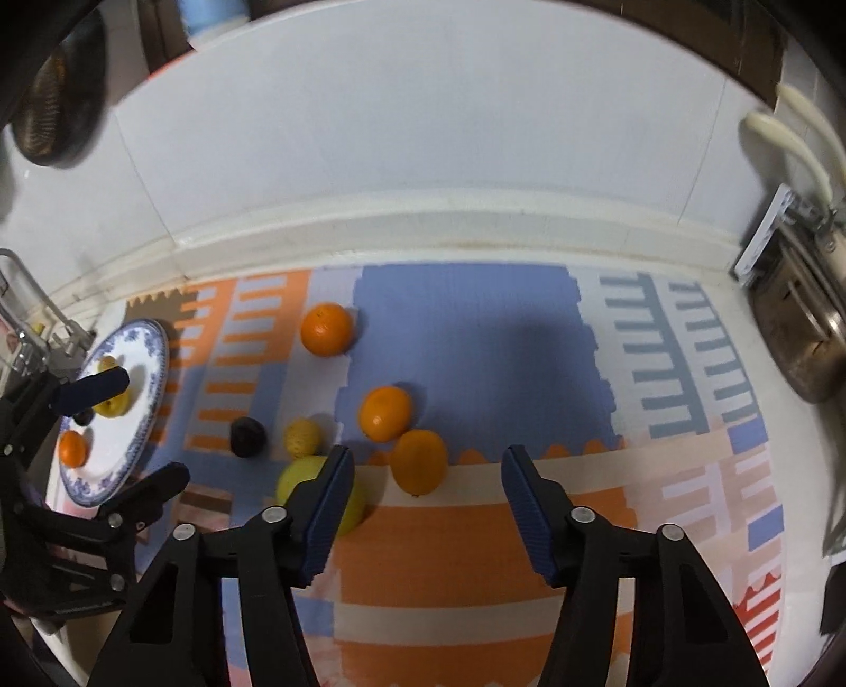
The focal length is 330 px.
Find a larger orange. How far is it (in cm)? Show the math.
Location: (418, 458)
Opposite edges: (389, 462), (447, 462)
Span in the image = 447 − 389 = 58 px
Real span ≈ 3.2 cm
Distance from the camera = focal length × real span ÷ span in the image = 330 × 3.2 ÷ 58 = 18.2 cm
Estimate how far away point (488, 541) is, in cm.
16.4
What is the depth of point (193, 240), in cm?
28.1
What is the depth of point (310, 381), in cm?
22.7
